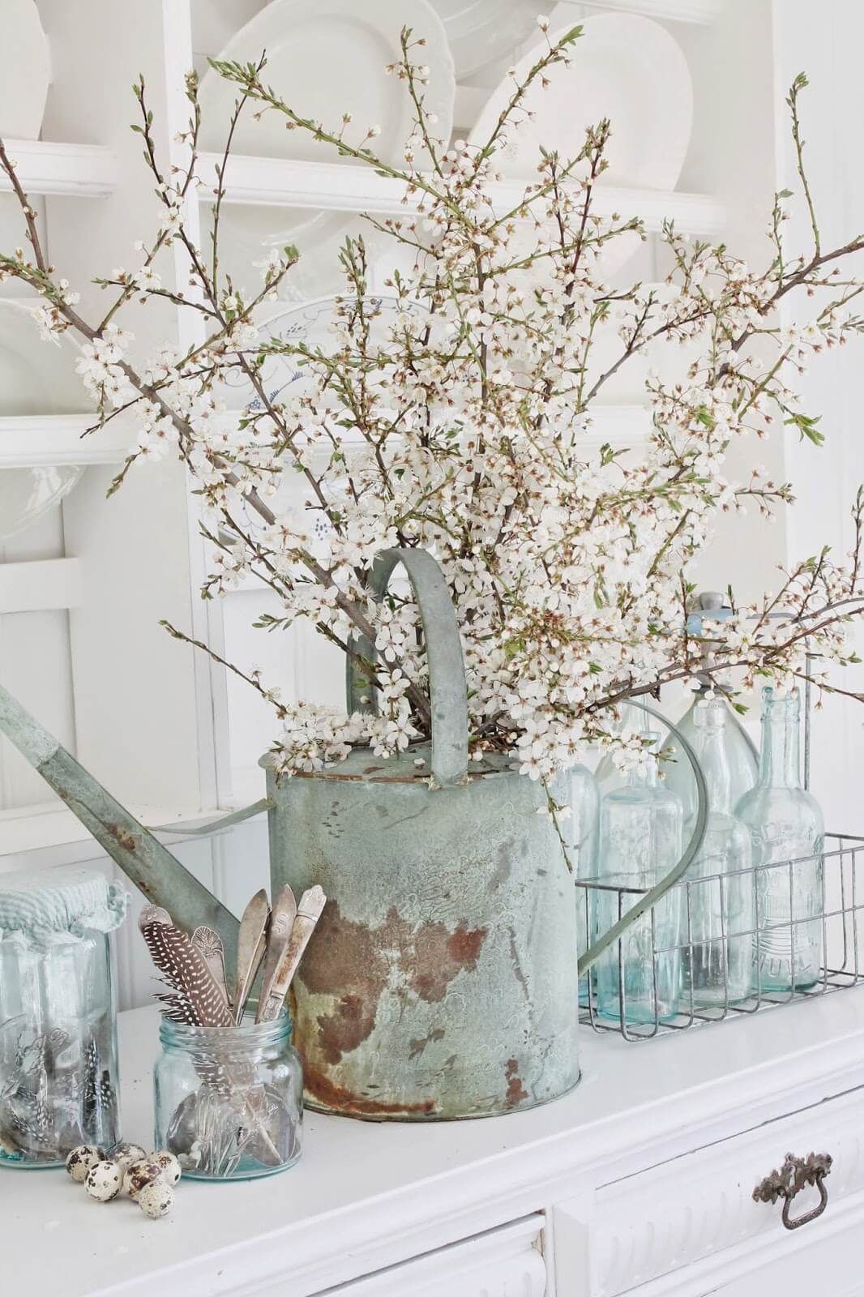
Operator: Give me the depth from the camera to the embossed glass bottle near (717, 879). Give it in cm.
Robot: 183.9 cm
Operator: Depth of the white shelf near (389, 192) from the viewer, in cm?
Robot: 204.7 cm
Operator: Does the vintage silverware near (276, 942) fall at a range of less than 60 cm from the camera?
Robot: No
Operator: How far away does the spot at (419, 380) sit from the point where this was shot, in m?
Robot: 1.626 m
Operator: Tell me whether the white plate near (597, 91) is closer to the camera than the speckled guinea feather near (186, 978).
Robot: No
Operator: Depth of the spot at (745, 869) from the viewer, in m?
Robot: 1.818 m
